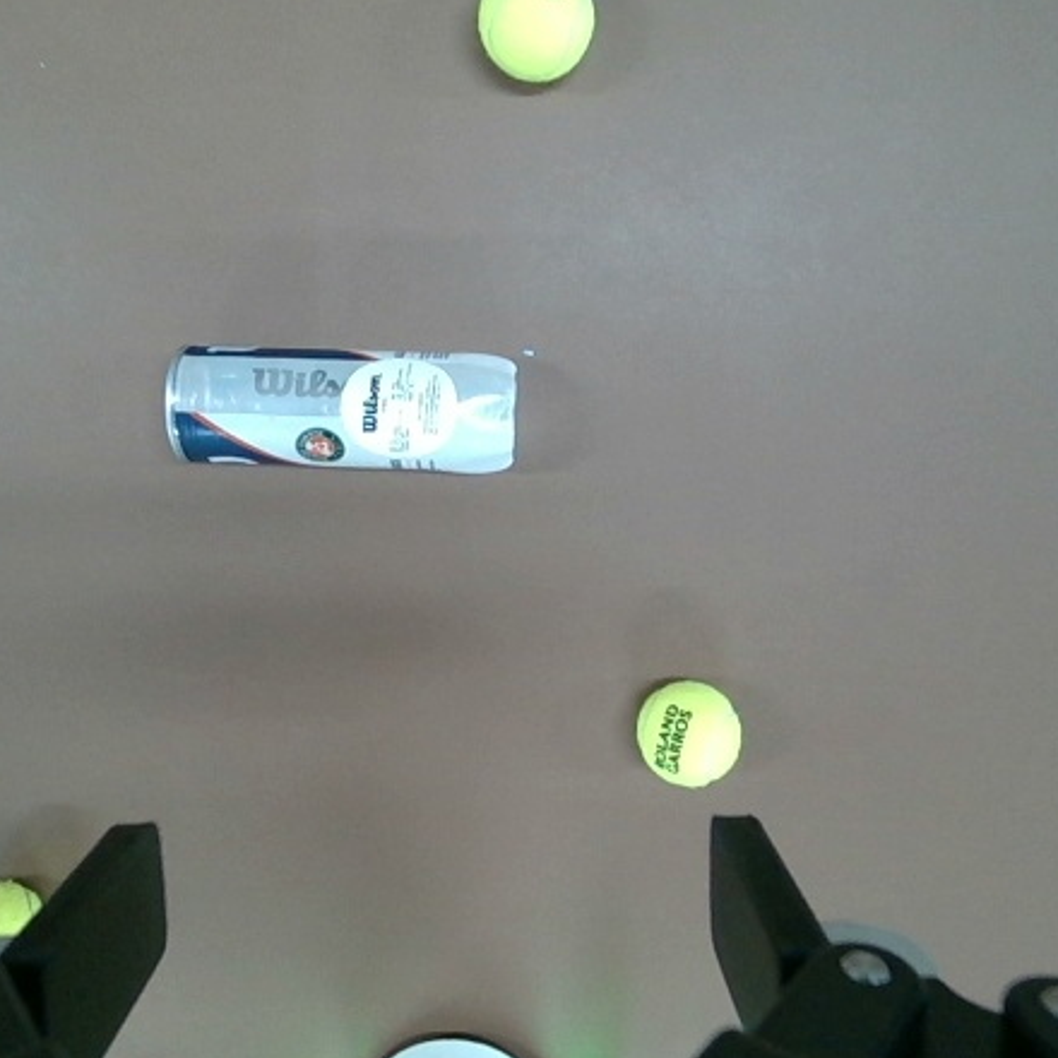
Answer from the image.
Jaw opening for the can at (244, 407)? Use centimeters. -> 7.2 centimeters
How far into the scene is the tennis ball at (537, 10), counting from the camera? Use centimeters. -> 52.8 centimeters
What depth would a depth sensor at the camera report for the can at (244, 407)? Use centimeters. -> 56.0 centimeters
